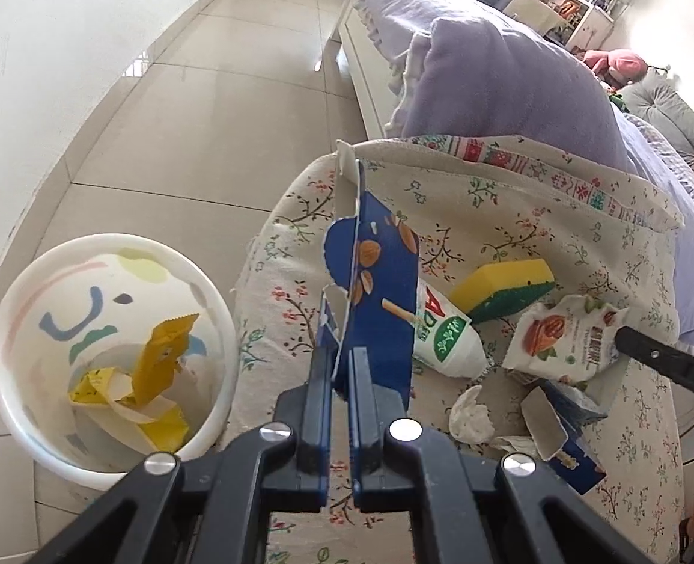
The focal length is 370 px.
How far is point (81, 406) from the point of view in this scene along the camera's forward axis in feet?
0.941

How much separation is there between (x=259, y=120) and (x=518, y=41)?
77.6 centimetres

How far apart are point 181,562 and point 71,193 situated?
2.549 ft

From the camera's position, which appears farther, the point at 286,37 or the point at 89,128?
the point at 286,37

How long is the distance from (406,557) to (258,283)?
0.713 ft

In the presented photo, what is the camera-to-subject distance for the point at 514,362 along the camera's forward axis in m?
0.231

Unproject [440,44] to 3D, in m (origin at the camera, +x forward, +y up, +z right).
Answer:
(0.274, 0.211, 0.085)

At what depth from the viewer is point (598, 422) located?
12.07 inches

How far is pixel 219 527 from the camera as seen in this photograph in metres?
0.048

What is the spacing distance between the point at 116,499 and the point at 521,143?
1.181ft

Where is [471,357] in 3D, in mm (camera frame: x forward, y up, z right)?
(257, -56, 91)

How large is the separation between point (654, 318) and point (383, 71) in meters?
0.847

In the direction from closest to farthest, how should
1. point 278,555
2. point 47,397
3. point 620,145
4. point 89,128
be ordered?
point 278,555 → point 47,397 → point 620,145 → point 89,128

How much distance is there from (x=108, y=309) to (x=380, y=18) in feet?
2.528

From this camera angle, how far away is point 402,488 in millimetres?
65

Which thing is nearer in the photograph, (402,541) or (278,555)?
(278,555)

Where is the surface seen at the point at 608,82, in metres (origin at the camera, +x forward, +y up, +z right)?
(1.781, 1.339, 1.813)

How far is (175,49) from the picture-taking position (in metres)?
0.999

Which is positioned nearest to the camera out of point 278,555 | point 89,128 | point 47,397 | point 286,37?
point 278,555

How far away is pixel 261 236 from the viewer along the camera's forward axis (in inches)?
11.86

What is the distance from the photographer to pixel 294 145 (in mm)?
888

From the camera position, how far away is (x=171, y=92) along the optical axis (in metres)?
0.853

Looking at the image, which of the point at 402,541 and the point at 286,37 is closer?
the point at 402,541
